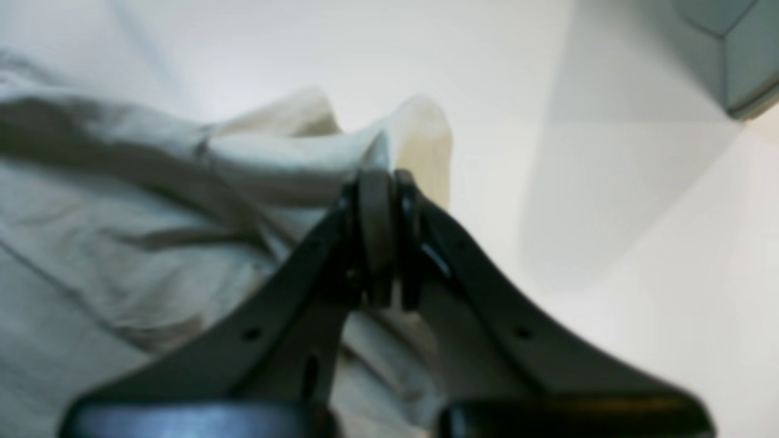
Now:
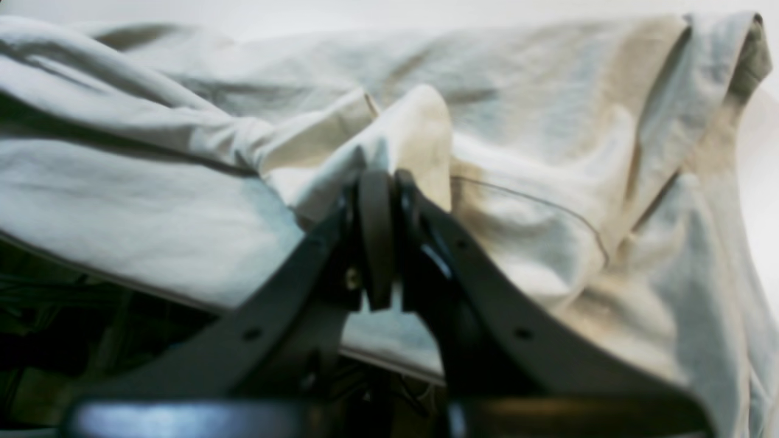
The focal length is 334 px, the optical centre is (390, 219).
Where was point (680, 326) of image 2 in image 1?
out of view
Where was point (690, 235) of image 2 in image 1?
out of view
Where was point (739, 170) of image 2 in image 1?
out of view
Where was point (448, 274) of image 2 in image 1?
on the gripper
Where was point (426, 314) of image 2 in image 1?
on the gripper
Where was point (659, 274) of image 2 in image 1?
out of view
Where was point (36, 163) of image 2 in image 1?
out of view
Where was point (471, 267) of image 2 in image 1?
on the gripper
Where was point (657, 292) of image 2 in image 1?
out of view
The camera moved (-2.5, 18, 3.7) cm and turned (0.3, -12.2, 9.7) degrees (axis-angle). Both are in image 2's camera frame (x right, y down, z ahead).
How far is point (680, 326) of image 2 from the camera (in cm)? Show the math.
Same point in image 1: out of view, so can't triangulate
Estimated depth ≈ 14.4 cm
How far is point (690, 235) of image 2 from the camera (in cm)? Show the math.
Same point in image 1: out of view, so can't triangulate
Estimated depth ≈ 15.2 cm
